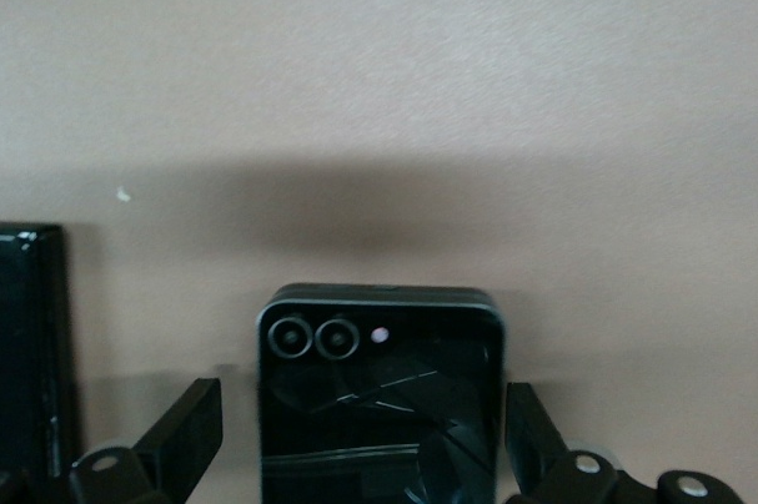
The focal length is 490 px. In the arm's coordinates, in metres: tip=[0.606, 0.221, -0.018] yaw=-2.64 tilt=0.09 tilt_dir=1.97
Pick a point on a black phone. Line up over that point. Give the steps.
Black phone: pixel (381, 398)
Spot straight below the gripper: (365, 392)
Gap right in the image ≈ 0.007 m
Gap up in the image ≈ 0.012 m
Image right, in the arm's axes = (cos(yaw), sin(yaw)) = (cos(-2.64), sin(-2.64)) = (-0.877, -0.481)
Image up, in the arm's axes = (-sin(yaw), cos(yaw)) = (0.481, -0.877)
Move = gap right * image right + gap up * image up = 0.007 * (-0.877, -0.481) + 0.012 * (0.481, -0.877) = (0.000, -0.014) m
Target = tip + move = (0.606, 0.221) + (0.000, -0.014) = (0.606, 0.207) m
Length of the move = sqrt(0.000^2 + (-0.014)^2) = 0.014 m
Already lined up (within 0.02 m)? 0.014 < 0.02, so yes
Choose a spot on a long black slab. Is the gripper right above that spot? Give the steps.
Long black slab: pixel (24, 354)
Spot straight below the gripper: (365, 392)
Gap right in the image ≈ -0.097 m
Gap up in the image ≈ 0.026 m
Image right, in the arm's axes = (cos(yaw), sin(yaw)) = (cos(-2.64), sin(-2.64)) = (-0.877, -0.481)
Image up, in the arm's axes = (-sin(yaw), cos(yaw)) = (0.481, -0.877)
Move = gap right * image right + gap up * image up = -0.097 * (-0.877, -0.481) + 0.026 * (0.481, -0.877) = (0.098, 0.024) m
Target = tip + move = (0.606, 0.221) + (0.098, 0.024) = (0.704, 0.245) m
Length of the move = sqrt(0.098^2 + 0.024^2) = 0.101 m
Lined up (within 0.02 m)? 0.101 >= 0.02, so no
